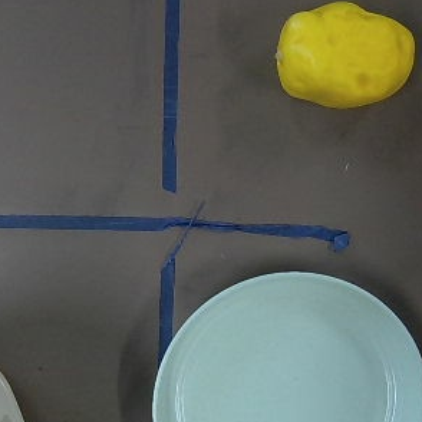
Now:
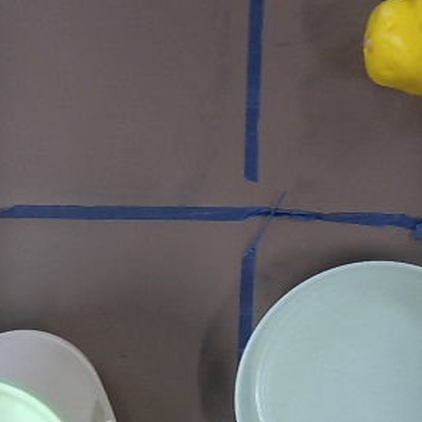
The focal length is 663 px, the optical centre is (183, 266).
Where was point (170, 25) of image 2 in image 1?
[87, 34]
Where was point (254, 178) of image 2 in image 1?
[173, 189]
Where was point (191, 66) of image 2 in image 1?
[109, 76]
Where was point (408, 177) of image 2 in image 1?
[326, 189]
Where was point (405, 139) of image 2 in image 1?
[322, 152]
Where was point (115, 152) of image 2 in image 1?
[32, 161]
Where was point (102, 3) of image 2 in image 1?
[19, 12]
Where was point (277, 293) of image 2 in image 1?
[196, 304]
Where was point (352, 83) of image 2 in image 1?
[269, 96]
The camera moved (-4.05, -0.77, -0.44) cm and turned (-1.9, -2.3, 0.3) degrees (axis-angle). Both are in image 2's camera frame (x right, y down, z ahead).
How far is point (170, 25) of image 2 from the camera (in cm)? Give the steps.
Same point in image 1: (87, 34)
Lens distortion: small
With the camera's turn undone = (87, 34) rotated by (1.9, 2.3, -0.3) degrees = (112, 11)
Parallax in x = 112 - 170 = -58 px
Pixels from centre = 112 - 183 = -71 px
Depth = (focal length * move right - pixels from centre * move ahead) / parallax = (663 * (-4.05) - (-71) * (-0.44)) / (-58) = (-2685.15 - 31.24) / (-58) = -2716.39 / (-58) = 46.8 cm
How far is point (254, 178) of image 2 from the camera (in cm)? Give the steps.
Same point in image 1: (173, 189)
Lens distortion: small
With the camera's turn undone = (173, 189) rotated by (1.9, 2.3, -0.3) degrees = (199, 167)
Parallax in x = 199 - 254 = -55 px
Pixels from centre = 199 - 183 = 16 px
Depth = (focal length * move right - pixels from centre * move ahead) / parallax = (663 * (-4.05) - 16 * (-0.44)) / (-55) = (-2685.15 - (-7.04)) / (-55) = -2678.11 / (-55) = 48.7 cm
